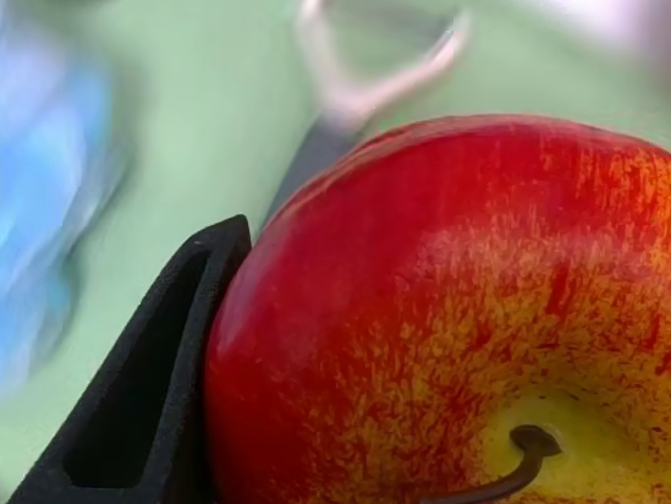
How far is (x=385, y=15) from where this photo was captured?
0.321 meters

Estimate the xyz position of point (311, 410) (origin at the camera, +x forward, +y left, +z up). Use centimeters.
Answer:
(8.0, 0.2, -1.6)

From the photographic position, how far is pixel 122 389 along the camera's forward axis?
9.0cm

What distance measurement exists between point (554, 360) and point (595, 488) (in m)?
0.015

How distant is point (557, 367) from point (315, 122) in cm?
23.0

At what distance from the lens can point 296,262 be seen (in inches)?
3.31

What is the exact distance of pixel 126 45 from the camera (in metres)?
0.331

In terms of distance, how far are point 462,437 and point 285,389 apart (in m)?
0.019

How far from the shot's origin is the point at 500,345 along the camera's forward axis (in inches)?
3.08

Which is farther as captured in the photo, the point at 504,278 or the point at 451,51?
the point at 451,51

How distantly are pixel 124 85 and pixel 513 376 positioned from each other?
10.94 inches

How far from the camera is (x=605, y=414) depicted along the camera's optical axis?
0.262 feet

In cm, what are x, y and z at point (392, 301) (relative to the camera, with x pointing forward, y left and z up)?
(7.8, -0.6, -0.5)

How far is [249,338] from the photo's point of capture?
8.5cm

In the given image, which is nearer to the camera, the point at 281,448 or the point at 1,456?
the point at 281,448

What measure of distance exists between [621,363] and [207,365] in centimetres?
4.5

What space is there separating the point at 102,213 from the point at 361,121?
0.104 meters

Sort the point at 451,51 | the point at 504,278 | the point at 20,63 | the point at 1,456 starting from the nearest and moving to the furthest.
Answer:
the point at 504,278 → the point at 20,63 → the point at 1,456 → the point at 451,51

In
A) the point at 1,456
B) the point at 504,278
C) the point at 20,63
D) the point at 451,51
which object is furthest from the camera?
the point at 451,51

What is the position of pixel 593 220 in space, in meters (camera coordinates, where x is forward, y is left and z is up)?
(0.078, -0.026, 0.003)

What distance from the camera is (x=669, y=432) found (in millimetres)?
78

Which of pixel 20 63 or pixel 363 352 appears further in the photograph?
pixel 20 63

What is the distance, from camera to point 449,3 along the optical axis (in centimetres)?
32.0
